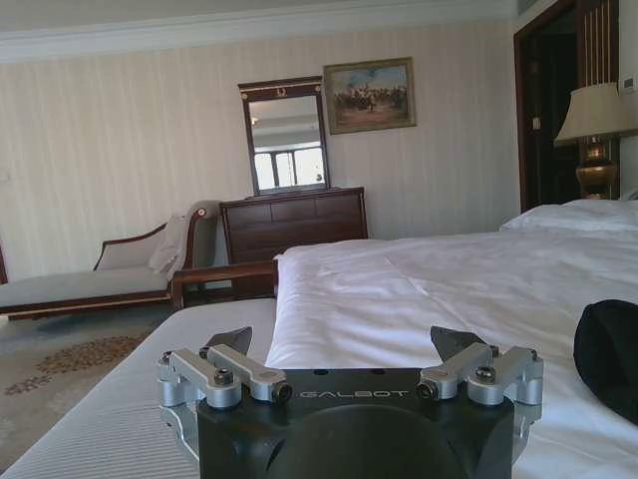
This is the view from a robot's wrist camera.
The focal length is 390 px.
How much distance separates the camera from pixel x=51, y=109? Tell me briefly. The camera is 11.3 ft from pixel x=51, y=109.
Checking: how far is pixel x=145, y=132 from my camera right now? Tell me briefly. Looks like 11.5 ft.
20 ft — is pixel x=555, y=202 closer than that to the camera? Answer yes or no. Yes
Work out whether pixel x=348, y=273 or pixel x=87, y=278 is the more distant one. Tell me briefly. Pixel x=87, y=278 sits farther back.
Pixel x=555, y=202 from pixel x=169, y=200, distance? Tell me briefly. My estimate is 11.5 ft.
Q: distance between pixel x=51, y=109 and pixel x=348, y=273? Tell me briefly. Roughly 11.9 ft in a straight line.
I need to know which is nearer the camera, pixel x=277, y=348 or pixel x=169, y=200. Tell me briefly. Pixel x=277, y=348 is nearer.
